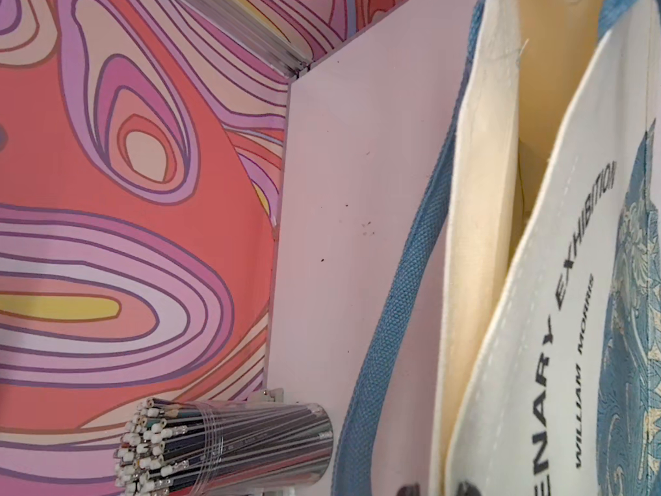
Operator: Could you check which is nearer to the camera, the surface at (474, 403) or the surface at (306, 218)?
Robot: The surface at (474, 403).
Operator: Kindly provide the distance between the surface at (226, 370) and the surface at (474, 403). I need it in centimeters.
Robot: Estimated: 58.0 centimetres.
Operator: Tell me the distance from the viewpoint to the surface at (88, 495). I need it in centimeters.
Robot: I'd estimate 51.1 centimetres.
Operator: Which object has the greater depth, the surface at (136, 422) or the surface at (401, 132)?
Robot: The surface at (401, 132), I'd say.
Operator: does the camera sit more than 90 centimetres from the surface at (153, 465)
Robot: no
Operator: So how far away from us is the surface at (226, 370) in this picture (centimeters)?
Robot: 63.2 centimetres or so.
Operator: what's the real distance the surface at (401, 132) to the surface at (88, 495)
I need it in centimeters.
Robot: Around 50.5 centimetres.
